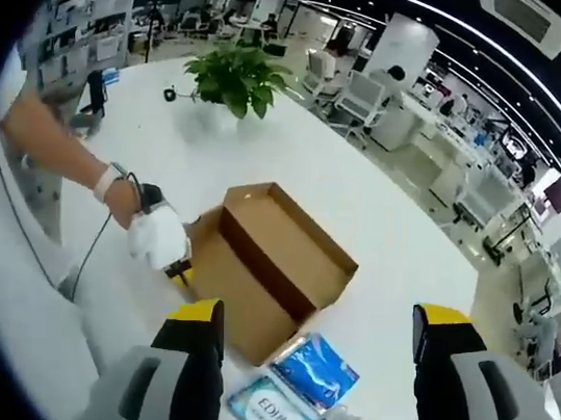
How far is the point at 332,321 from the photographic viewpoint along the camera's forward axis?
1.437 feet

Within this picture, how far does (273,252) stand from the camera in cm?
44.8

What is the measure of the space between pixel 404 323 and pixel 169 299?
57.2 centimetres

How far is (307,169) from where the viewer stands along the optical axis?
755mm

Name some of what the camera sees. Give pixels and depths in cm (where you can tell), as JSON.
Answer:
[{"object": "potted plant", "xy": [235, 77], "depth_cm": 58.8}, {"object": "box", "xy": [275, 267], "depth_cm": 40.5}, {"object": "white table", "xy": [305, 177], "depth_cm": 72.7}, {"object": "wipes packs", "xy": [273, 410]}]

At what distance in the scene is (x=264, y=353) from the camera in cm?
36.1

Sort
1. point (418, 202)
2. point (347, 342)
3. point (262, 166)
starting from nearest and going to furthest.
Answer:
point (347, 342) → point (262, 166) → point (418, 202)

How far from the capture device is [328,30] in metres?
4.00

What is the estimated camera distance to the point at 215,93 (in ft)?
1.97

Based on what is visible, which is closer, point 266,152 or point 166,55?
point 266,152

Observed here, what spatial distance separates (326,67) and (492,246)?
335.1 centimetres

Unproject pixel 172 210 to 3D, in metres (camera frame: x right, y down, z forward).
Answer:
(-0.147, 0.001, 0.271)

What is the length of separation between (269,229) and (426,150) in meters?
4.11

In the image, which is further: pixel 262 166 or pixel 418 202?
pixel 418 202

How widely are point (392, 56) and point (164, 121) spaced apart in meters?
5.13

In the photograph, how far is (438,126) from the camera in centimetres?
213.7

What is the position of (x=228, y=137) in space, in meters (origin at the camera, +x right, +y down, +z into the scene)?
(-0.195, -0.262, 0.760)

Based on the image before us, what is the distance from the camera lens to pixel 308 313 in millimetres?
380
